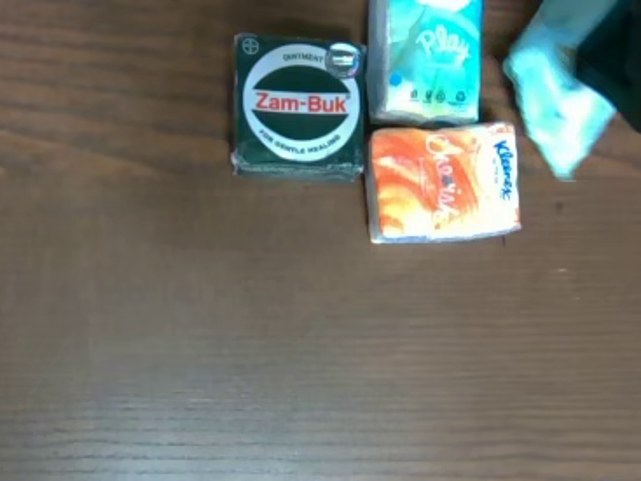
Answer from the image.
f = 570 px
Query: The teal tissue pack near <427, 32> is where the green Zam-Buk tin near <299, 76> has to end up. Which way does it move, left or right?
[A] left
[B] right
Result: B
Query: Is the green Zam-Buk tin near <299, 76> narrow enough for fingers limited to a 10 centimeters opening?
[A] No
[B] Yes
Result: B
